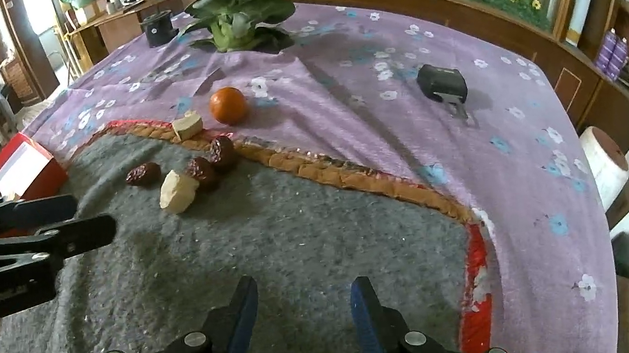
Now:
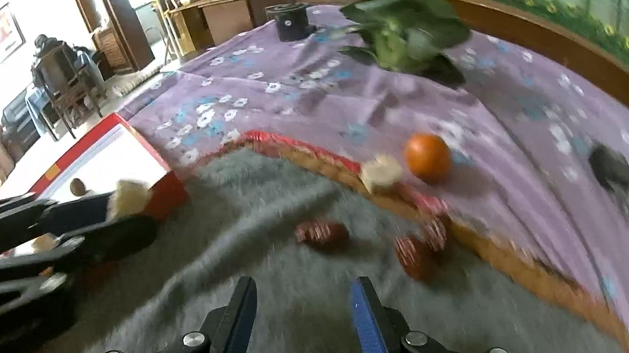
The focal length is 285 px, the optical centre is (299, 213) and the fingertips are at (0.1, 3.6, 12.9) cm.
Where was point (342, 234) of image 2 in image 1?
[155, 171]
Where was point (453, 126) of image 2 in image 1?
[260, 80]
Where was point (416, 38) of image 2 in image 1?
[237, 20]
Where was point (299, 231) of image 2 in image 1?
[128, 175]
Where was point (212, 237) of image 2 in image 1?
[80, 198]
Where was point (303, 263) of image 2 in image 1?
[133, 197]
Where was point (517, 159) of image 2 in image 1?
[315, 91]
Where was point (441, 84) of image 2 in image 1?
[265, 53]
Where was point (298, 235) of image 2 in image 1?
[127, 178]
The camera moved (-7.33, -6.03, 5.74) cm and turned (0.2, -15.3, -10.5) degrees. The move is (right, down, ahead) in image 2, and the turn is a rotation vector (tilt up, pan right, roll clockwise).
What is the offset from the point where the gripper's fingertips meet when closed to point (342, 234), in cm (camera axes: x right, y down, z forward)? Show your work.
In image 1: (155, 171)
Lens distortion: too large to triangulate
Depth by eye ≈ 16.3 cm
Right of the camera = (x − centre x) × depth ÷ focal length = (342 − 299) × 16.3 ÷ 285 = 2.5 cm
Down from the camera = (y − centre y) × depth ÷ focal length = (234 − 213) × 16.3 ÷ 285 = 1.2 cm
Offset = (right, down, depth) − fingertips = (2.5, 1.2, 16.3) − (0.1, 3.6, 12.9) = (2.4, -2.4, 3.4) cm
Would closing now pinch that exact spot? no
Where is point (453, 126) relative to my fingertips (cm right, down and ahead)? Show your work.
In image 1: (260, 80)
Lens distortion: too large to triangulate
Depth by eye ≈ 20.8 cm
Right of the camera ≈ 13.1 cm
Down from the camera ≈ -7.4 cm
Offset = (right, down, depth) − fingertips = (13.1, -7.4, 20.8) − (0.1, 3.6, 12.9) = (13.0, -11.0, 7.9) cm
Would closing now pinch that exact spot? no
